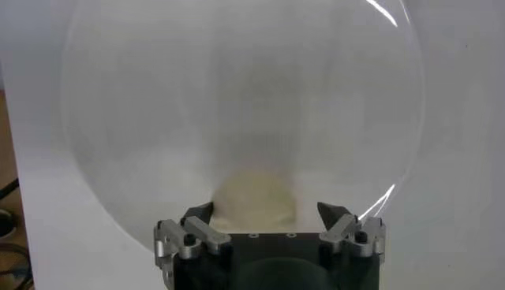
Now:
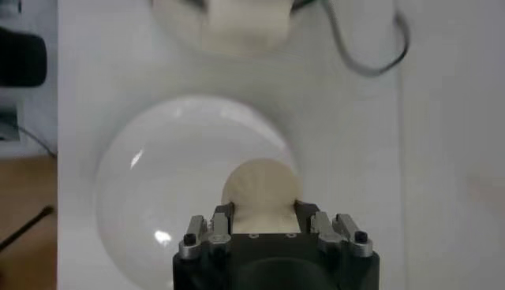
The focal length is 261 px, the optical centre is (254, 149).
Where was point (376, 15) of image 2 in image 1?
out of view
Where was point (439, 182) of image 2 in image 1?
out of view
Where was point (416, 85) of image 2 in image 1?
out of view
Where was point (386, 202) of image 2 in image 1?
out of view
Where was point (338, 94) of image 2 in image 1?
out of view
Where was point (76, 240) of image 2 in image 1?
[49, 176]
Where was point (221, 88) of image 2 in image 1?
out of view
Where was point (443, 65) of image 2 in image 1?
out of view
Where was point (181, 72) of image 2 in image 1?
out of view
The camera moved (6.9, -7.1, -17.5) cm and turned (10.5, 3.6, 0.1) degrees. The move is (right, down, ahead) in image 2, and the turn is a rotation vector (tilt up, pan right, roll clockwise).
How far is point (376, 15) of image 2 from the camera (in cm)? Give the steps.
Same point in image 1: out of view, so can't triangulate
Estimated depth ≈ 50.3 cm
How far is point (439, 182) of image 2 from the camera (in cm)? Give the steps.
Same point in image 1: out of view, so can't triangulate
Estimated depth ≈ 51.8 cm
